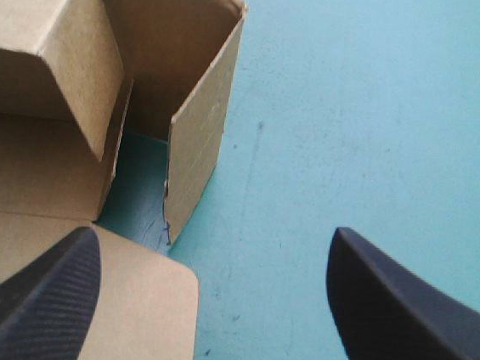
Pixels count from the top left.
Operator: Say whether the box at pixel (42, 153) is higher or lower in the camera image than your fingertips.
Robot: Higher
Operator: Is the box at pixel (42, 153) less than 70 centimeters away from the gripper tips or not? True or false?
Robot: True
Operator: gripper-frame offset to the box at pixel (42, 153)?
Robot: 15.6 centimeters left; 7.2 centimeters down; 26.2 centimeters forward
